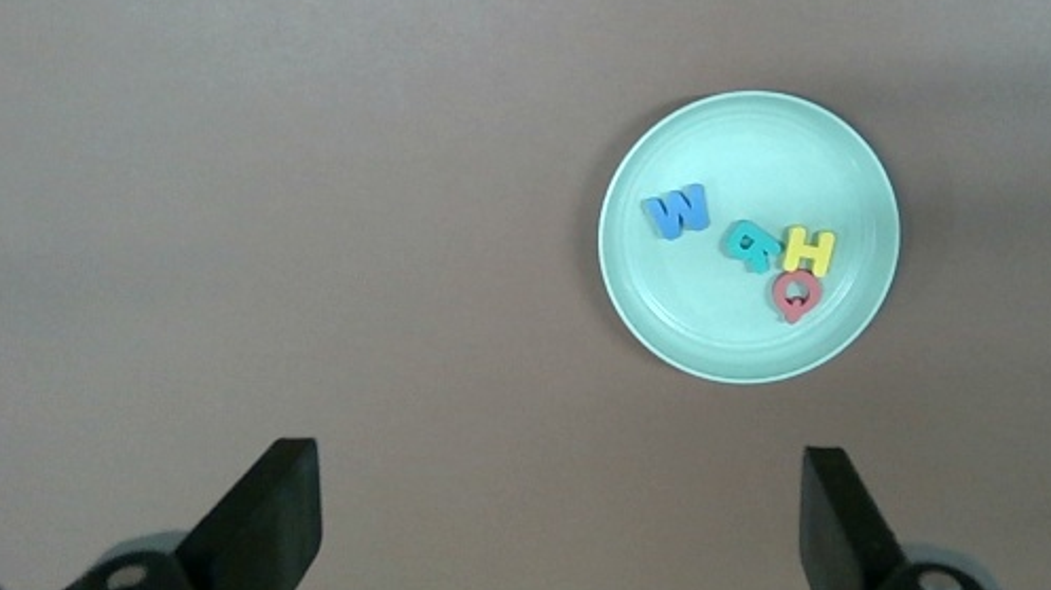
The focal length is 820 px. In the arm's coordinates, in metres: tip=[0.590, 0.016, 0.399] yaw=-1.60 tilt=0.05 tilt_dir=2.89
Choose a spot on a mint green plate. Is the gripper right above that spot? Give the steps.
Mint green plate: at (779, 163)
Where the gripper would land: (604, 195)
Gap right in the image: about 0.119 m
Gap up in the image: about 0.016 m
Image right, in the arm's axes = (cos(yaw), sin(yaw)) = (cos(-1.60), sin(-1.60)) = (-0.029, -1.000)
Image up, in the arm's axes = (-sin(yaw), cos(yaw)) = (1.000, -0.029)
Move = gap right * image right + gap up * image up = 0.119 * (-0.029, -1.000) + 0.016 * (1.000, -0.029) = (0.013, -0.119) m
New position = tip + move = (0.590, 0.016) + (0.013, -0.119) = (0.603, -0.103) m
Length of the move = sqrt(0.013^2 + (-0.119)^2) = 0.120 m
Lined up (within 0.02 m)? 0.120 >= 0.02, so no
